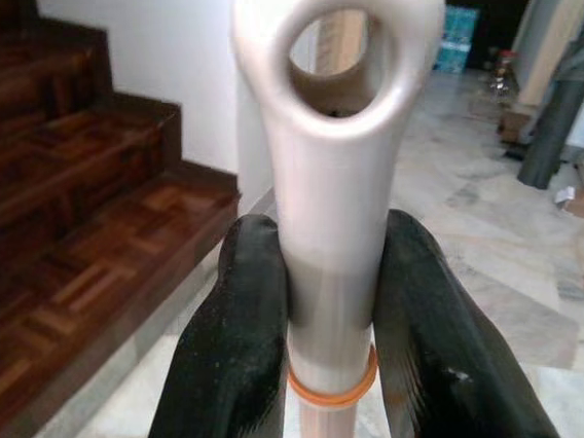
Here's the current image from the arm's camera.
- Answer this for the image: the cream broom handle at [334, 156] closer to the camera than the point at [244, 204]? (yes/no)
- yes
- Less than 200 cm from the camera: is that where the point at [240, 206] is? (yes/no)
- yes
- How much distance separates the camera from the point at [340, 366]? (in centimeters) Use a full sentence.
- The range from the camera to the point at [340, 366] is 10 cm.
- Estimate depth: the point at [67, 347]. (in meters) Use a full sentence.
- The depth of the point at [67, 347] is 0.75 m.
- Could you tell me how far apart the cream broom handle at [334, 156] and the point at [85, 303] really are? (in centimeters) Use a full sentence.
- In the real scene, the cream broom handle at [334, 156] and the point at [85, 303] are separated by 87 cm, point to point.
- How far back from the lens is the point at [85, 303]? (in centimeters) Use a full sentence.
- The point at [85, 303] sits 81 cm from the camera.
